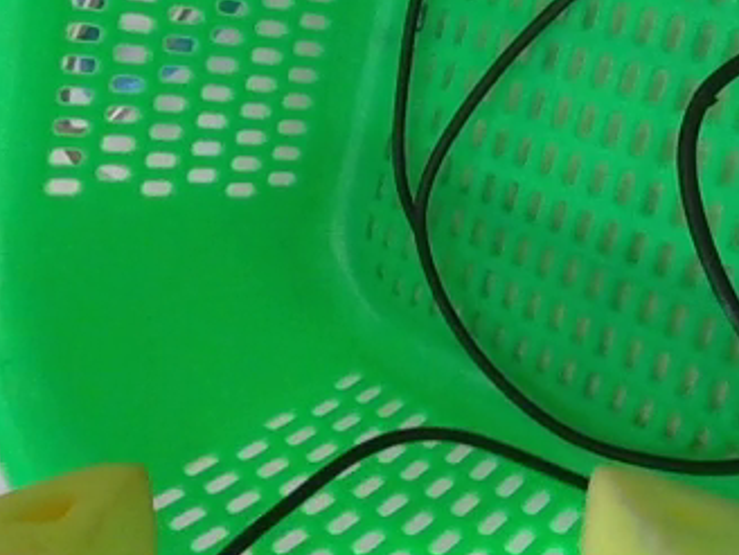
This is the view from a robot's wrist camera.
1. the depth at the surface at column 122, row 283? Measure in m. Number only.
0.215
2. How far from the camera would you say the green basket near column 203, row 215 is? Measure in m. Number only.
0.228
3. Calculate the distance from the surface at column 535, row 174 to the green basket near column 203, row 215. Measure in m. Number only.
0.084
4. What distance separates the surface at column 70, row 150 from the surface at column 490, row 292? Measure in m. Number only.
0.106
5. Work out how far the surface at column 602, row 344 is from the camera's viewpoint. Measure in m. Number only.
0.205
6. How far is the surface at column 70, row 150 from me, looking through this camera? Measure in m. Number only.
0.199
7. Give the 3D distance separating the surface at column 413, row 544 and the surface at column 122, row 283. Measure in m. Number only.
0.091
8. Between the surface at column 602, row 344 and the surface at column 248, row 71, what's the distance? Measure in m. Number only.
0.108
